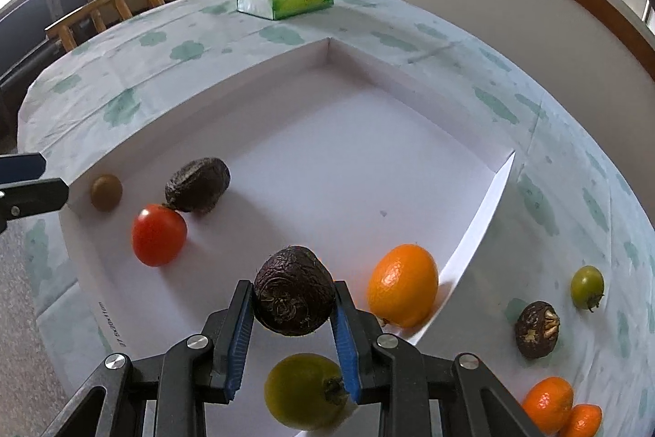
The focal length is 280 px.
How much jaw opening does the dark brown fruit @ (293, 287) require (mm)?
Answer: The real-world width of the dark brown fruit @ (293, 287) is close to 34 millimeters.
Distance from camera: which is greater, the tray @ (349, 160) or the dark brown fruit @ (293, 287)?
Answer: Ranking the tray @ (349, 160) and the dark brown fruit @ (293, 287) by depth, the farther comes out as the tray.
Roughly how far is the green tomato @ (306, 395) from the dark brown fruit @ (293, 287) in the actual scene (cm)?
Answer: A string stretched from the green tomato @ (306, 395) to the dark brown fruit @ (293, 287) would measure 4.4 centimeters.
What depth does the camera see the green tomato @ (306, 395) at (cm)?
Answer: In camera coordinates, the green tomato @ (306, 395) has a depth of 9.1 centimeters.
